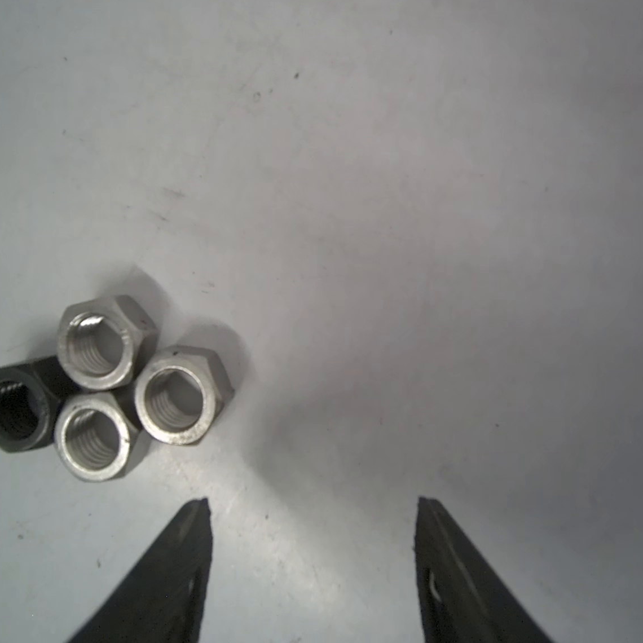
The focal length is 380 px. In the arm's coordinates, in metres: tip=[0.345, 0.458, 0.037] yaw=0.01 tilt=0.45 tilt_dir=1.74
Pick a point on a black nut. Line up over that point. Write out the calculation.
Black nut: pixel (23, 395)
Going straight down, the gripper lands at: (324, 489)
Gap right in the image: about -0.087 m
Gap up in the image: about 0.025 m
Image right, in the arm's axes = (cos(yaw), sin(yaw)) = (cos(0.01), sin(0.01)) = (1.000, 0.010)
Image up, in the arm's axes = (-sin(yaw), cos(yaw)) = (-0.010, 1.000)
Move = gap right * image right + gap up * image up = -0.087 * (1.000, 0.010) + 0.025 * (-0.010, 1.000) = (-0.087, 0.024) m
Target = tip + move = (0.345, 0.458) + (-0.087, 0.024) = (0.258, 0.482) m
Length of the move = sqrt((-0.087)^2 + 0.024^2) = 0.090 m
Lined up to begin with (within 0.02 m)? 0.090 >= 0.02, so no
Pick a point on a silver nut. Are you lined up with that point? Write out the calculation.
Silver nut: pixel (106, 338)
Going straight down, the gripper lands at: (324, 489)
Gap right in the image: about -0.064 m
Gap up in the image: about 0.041 m
Image right, in the arm's axes = (cos(yaw), sin(yaw)) = (cos(0.01), sin(0.01)) = (1.000, 0.010)
Image up, in the arm's axes = (-sin(yaw), cos(yaw)) = (-0.010, 1.000)
Move = gap right * image right + gap up * image up = -0.064 * (1.000, 0.010) + 0.041 * (-0.010, 1.000) = (-0.064, 0.040) m
Target = tip + move = (0.345, 0.458) + (-0.064, 0.040) = (0.281, 0.498) m
Length of the move = sqrt((-0.064)^2 + 0.040^2) = 0.075 m
Lined up (within 0.02 m)? 0.075 >= 0.02, so no
